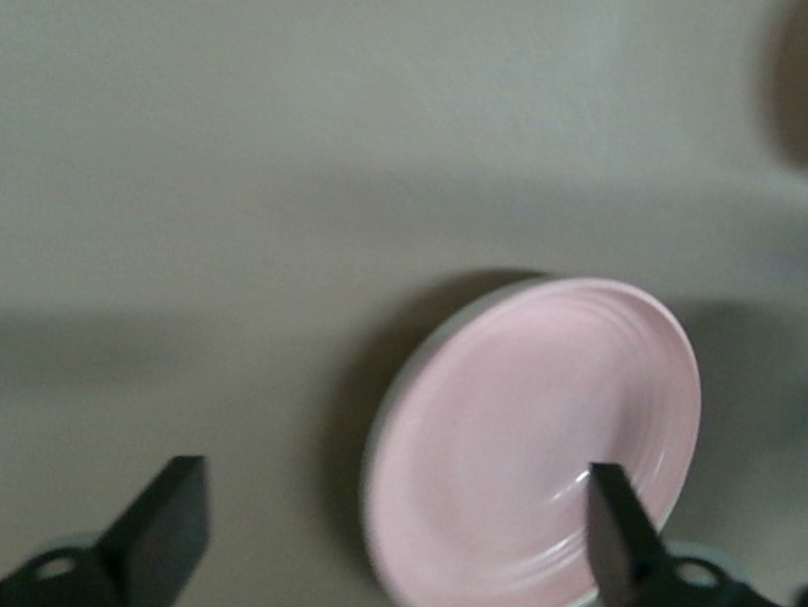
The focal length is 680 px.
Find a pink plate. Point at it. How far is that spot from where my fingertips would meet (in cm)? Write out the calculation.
Where the fingertips would meet: pixel (397, 501), depth ≈ 16.4 cm
Pink plate: pixel (552, 378), depth ≈ 35.9 cm
Ahead = object depth - fingertip depth = 35.9 - 16.4 = 19.5 cm
Right of the fingertips ≈ 7.0 cm
Down from the fingertips ≈ 0.8 cm
Total distance = √(ahead² + right² + down²) = √(19.5² + 7.0² + 0.8²) = 20.7 cm
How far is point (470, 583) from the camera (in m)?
0.35
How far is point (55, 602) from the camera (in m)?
0.10
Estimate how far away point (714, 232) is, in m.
0.40
